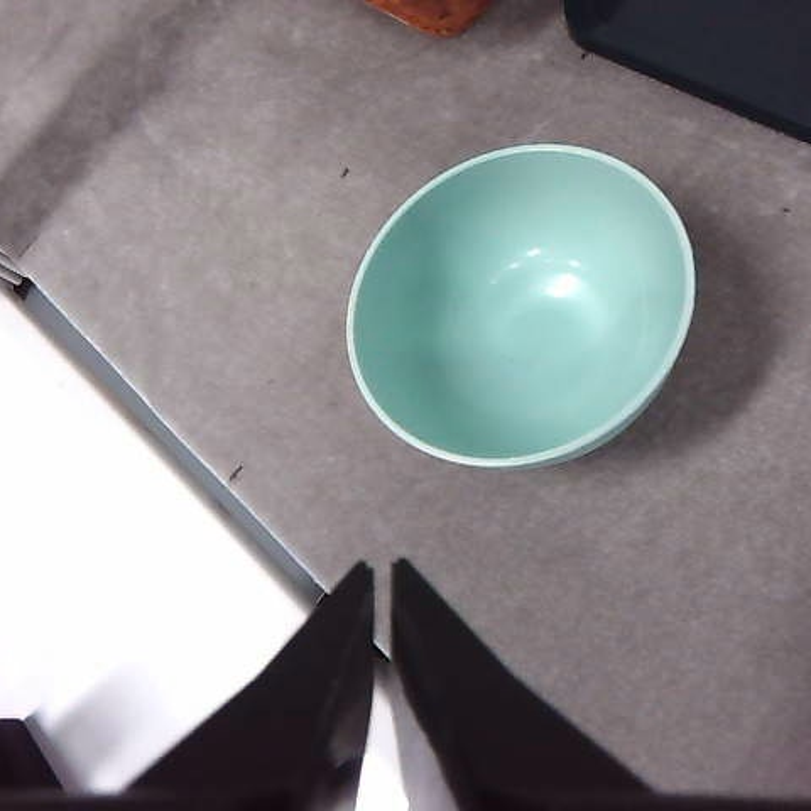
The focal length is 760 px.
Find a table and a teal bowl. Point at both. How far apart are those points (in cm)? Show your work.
Table: at (771, 560), depth ≈ 25.3 cm
Teal bowl: at (521, 304), depth ≈ 31.2 cm
Gap across the image ≈ 11.6 cm
Depth gap = 31.2 - 25.3 = 5.9 cm
Distance = sqrt(gap across the image^2 + depth gap^2) = sqrt(11.6^2 + 5.9^2) = 13.0 cm
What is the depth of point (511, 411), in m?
0.299
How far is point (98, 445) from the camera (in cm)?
38.7
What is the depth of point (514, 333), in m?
0.311
